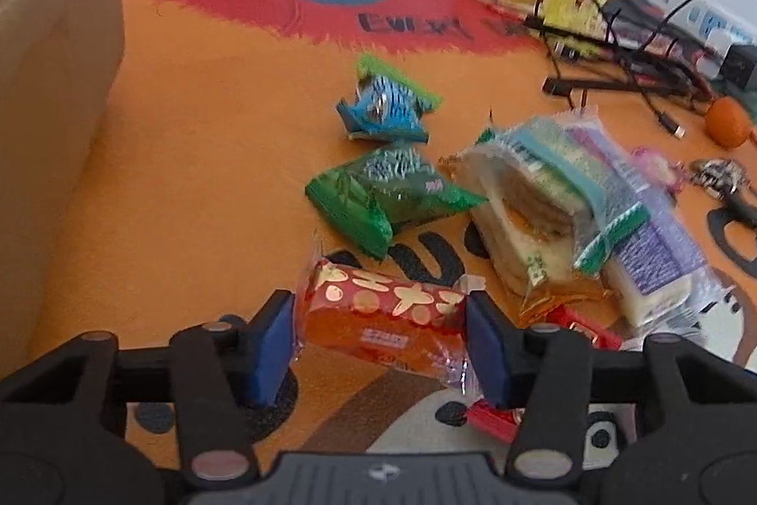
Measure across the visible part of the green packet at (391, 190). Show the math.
Real size ≈ 3.3 cm
Opposite edges: (370, 152), (411, 225)
Size in pixels = √((411 − 370)² + (225 − 152)²) = 84 px
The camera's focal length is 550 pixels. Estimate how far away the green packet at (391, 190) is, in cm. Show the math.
Distance = focal length × real size ÷ size in pixels = 550 × 3.3 ÷ 84 = 21.6 cm
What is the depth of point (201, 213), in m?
0.215
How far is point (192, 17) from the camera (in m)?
0.331
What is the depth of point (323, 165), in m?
0.256
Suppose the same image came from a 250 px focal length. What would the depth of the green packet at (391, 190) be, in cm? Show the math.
Distance = focal length × real size ÷ size in pixels = 250 × 3.3 ÷ 84 = 9.8 cm
